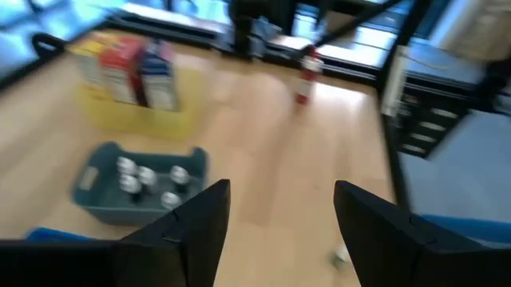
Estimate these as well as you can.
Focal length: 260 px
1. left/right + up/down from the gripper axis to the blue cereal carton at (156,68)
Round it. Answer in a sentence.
The in-plane displacement between the gripper axis and the blue cereal carton at (156,68) amounts to 0.16 m to the left and 0.03 m up.
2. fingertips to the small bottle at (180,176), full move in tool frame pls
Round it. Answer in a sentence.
You'd move 0.12 m to the left, 0.10 m down and 0.22 m forward.
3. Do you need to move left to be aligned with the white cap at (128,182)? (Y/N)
Y
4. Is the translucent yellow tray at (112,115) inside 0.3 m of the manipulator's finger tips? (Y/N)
N
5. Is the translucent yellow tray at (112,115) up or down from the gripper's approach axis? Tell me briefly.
Move down.
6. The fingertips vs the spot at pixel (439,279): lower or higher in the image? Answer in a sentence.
The fingertips are higher in the image.
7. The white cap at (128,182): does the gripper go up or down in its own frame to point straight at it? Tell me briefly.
It's down in the gripper's frame.
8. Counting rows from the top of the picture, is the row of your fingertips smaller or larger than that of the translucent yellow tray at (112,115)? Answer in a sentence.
The row number is larger for the fingertips.
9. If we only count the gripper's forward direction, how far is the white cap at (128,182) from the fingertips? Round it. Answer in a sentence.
Along where the gripper points, the separation between its tips and the white cap at (128,182) is 0.20 m.
